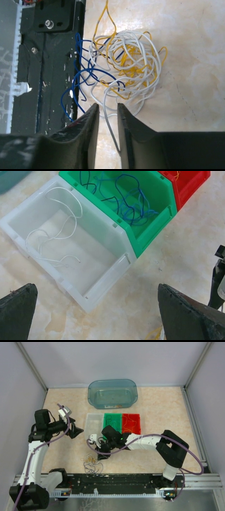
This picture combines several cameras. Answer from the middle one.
- How far does the camera sit from pixel (74, 206)? Answer in cm.
- Approximately 33.6 cm.
- What's the camera depth reading for pixel (153, 304)? Answer in cm.
- Roughly 36.0 cm.
- From this vantage point, how far off is pixel (139, 190)? Answer in cm.
- Somewhere near 37.5 cm.
- Depth to pixel (80, 233), please. Answer in cm.
- About 38.0 cm from the camera.
